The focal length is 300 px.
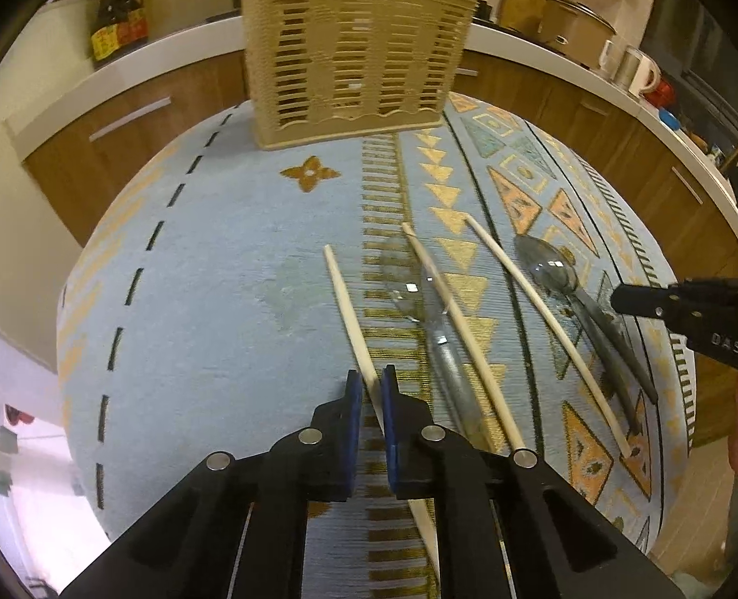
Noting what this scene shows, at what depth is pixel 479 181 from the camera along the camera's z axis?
220 millimetres

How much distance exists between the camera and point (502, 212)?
20.3 cm

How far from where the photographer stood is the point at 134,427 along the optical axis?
105 mm

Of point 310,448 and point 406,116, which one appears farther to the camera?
point 406,116

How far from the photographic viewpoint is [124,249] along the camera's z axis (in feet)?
0.51

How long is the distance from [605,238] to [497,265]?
15.4 cm

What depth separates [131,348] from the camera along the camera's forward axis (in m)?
0.12

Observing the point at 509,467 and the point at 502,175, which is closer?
the point at 509,467

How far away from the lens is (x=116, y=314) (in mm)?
132

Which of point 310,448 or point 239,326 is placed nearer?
point 310,448

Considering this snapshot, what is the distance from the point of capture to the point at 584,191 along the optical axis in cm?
24.9

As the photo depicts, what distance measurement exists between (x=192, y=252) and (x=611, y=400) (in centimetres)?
28.4

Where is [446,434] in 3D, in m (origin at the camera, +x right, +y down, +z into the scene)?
(0.022, 0.038, 0.076)

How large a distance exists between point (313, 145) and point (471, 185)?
0.438ft

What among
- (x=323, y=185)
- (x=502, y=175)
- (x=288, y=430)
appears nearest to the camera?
(x=288, y=430)

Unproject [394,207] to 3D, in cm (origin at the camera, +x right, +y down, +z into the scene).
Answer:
(1.7, -6.2, 19.1)

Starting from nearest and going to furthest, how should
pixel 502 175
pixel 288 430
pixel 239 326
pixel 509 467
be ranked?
pixel 509 467
pixel 288 430
pixel 239 326
pixel 502 175

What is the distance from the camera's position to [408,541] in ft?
0.32

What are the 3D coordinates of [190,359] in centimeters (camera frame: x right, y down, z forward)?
(-9.0, 3.0, 12.7)

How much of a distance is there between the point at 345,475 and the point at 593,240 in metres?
0.27

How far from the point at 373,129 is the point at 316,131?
0.05 m

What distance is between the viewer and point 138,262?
0.15 meters

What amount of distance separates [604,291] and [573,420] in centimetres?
11.5
